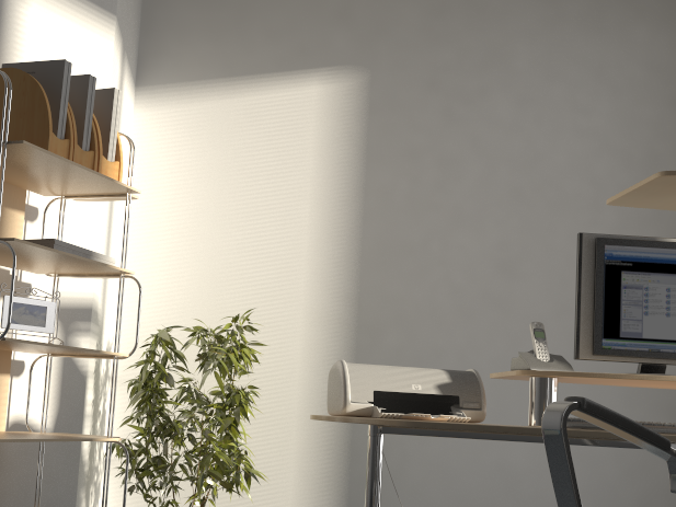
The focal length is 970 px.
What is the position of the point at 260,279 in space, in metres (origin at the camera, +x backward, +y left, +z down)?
(-4.33, 0.35, 0.12)

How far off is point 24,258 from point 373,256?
1.97 metres

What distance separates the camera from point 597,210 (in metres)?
4.57

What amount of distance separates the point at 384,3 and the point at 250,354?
5.86 feet

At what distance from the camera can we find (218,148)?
4.40 metres

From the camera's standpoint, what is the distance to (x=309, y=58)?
452 centimetres

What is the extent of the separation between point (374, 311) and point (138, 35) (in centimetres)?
162

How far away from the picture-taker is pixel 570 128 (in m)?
4.62

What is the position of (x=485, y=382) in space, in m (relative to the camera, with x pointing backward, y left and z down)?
(-4.38, -0.67, 0.59)

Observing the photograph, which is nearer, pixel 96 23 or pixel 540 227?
pixel 96 23

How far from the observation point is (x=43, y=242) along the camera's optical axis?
2.66m

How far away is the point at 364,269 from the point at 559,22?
5.03 ft

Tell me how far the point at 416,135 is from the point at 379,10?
24.2 inches

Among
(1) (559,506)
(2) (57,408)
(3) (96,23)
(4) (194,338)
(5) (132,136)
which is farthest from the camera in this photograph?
(5) (132,136)

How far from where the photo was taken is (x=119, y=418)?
4.17 m

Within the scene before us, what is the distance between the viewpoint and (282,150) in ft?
14.6

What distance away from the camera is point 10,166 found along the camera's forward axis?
2.72 metres

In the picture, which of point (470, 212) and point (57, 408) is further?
point (470, 212)

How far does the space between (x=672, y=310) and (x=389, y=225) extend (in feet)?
5.90

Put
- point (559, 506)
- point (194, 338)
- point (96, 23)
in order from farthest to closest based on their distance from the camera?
point (194, 338) → point (96, 23) → point (559, 506)

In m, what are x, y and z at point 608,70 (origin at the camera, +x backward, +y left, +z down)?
(-4.69, -1.29, -0.87)

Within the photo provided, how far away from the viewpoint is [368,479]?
2.55 metres
